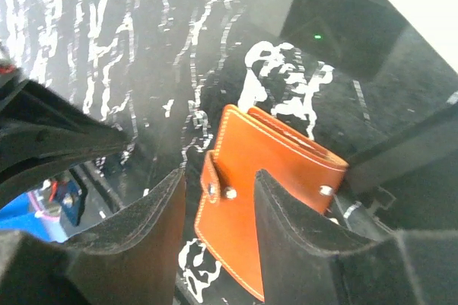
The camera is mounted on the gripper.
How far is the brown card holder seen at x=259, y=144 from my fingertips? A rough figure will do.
5 cm.

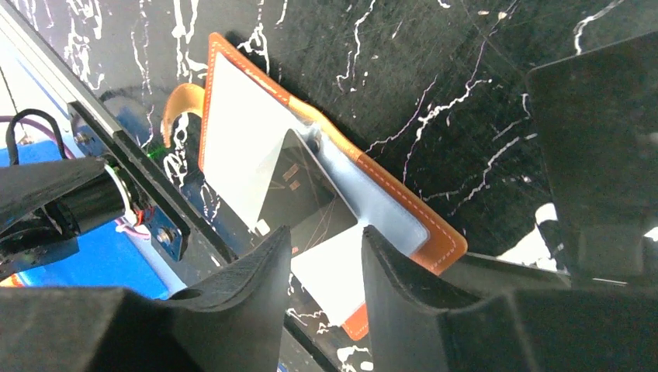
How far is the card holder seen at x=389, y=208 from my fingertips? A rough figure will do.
3 cm.

